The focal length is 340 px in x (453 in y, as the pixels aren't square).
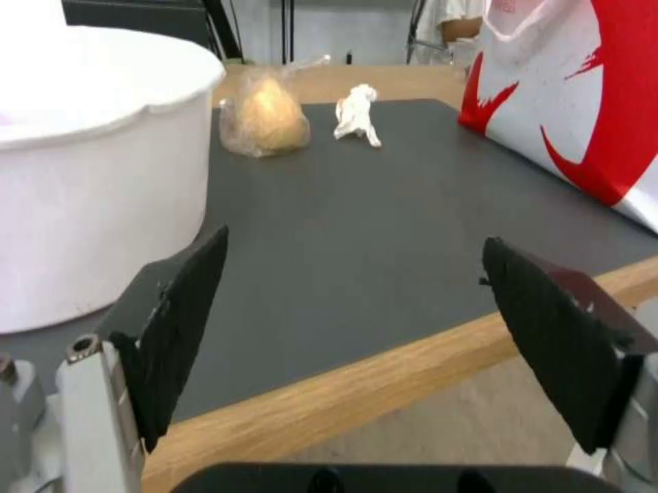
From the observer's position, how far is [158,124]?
17.9 centimetres

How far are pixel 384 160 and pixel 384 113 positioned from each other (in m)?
0.161

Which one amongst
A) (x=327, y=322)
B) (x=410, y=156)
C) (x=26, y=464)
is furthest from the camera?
(x=410, y=156)

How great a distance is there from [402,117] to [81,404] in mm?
520

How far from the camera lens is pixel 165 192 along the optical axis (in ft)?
0.668

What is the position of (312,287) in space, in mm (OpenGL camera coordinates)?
(-12, -22, -236)

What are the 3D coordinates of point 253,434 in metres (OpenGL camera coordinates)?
(-0.037, -0.070, -0.162)

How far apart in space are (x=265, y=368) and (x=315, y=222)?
0.428 ft

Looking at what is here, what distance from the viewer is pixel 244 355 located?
191 mm

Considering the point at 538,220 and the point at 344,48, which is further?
the point at 344,48

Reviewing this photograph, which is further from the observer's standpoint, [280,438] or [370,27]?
[370,27]

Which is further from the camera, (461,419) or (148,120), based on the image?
(461,419)

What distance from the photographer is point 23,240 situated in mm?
159

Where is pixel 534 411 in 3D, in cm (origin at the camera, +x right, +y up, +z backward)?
(73.1, -44.4, -116.7)

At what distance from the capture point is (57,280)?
178mm

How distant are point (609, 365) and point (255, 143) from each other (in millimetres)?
346

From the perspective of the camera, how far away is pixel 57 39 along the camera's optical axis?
279 mm

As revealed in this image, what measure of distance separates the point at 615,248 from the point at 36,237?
0.423 m

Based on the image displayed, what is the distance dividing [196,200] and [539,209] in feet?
1.064

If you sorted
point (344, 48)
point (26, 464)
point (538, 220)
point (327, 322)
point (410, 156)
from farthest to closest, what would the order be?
1. point (344, 48)
2. point (410, 156)
3. point (538, 220)
4. point (327, 322)
5. point (26, 464)

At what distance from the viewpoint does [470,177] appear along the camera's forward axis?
38.3 centimetres

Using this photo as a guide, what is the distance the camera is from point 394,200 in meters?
0.331

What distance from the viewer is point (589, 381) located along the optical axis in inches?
3.13
